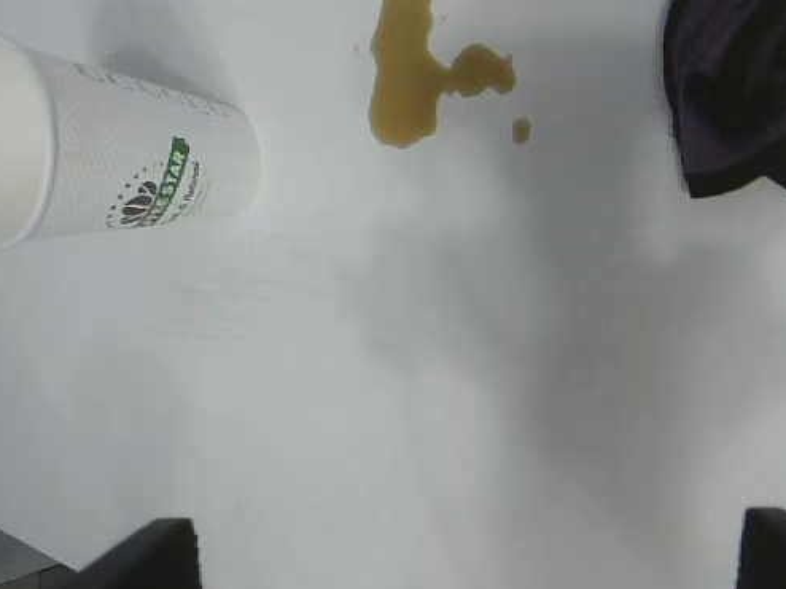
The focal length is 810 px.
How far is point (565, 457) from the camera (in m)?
0.325
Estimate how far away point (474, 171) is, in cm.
33.6
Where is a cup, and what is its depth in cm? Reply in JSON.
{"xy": [61, 147], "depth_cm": 30.7}
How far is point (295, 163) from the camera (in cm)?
39.3
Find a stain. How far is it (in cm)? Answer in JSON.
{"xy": [411, 83], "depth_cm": 34.9}
